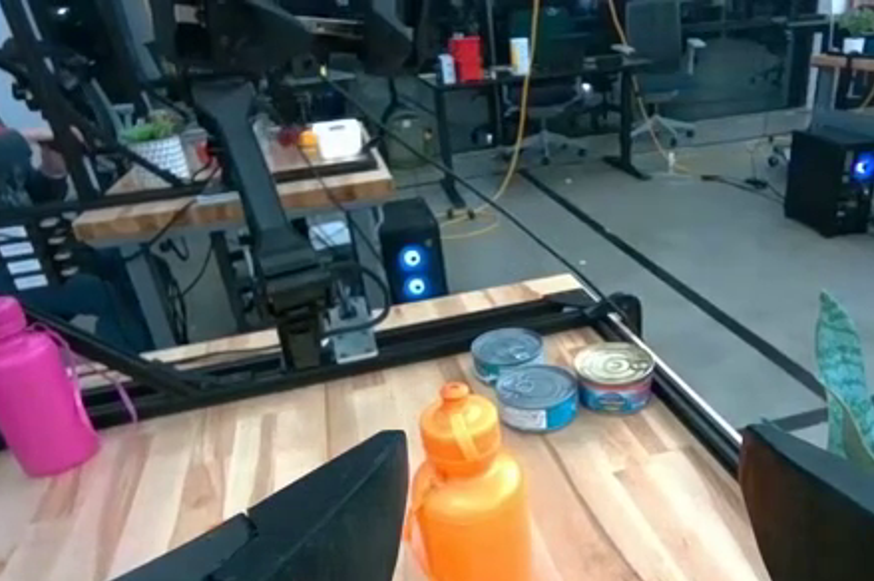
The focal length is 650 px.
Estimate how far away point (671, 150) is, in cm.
532.9
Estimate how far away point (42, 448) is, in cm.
64.6
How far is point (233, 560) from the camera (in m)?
0.063
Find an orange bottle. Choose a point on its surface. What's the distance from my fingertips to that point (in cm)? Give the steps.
Where the fingertips would meet: at (592, 464), depth ≈ 10.9 cm
Orange bottle: at (472, 518), depth ≈ 38.3 cm
Forward = object depth - fingertip depth = 38.3 - 10.9 = 27.4 cm
Right of the fingertips ≈ -4.4 cm
Down from the fingertips ≈ 7.8 cm
Straight-line distance = √(forward² + right² + down²) = √(27.4² + (-4.4)² + 7.8²) = 28.8 cm
